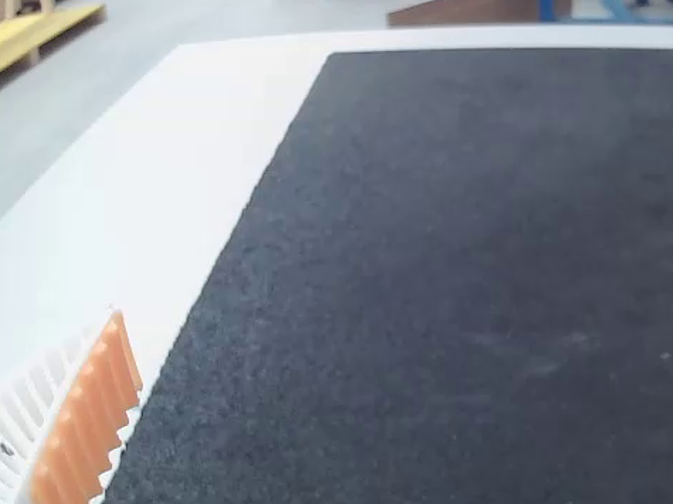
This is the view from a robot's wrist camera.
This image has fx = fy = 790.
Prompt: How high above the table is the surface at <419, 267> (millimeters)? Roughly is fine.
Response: Approximately 0 mm.

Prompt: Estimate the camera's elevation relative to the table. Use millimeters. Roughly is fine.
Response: Approximately 255 mm.

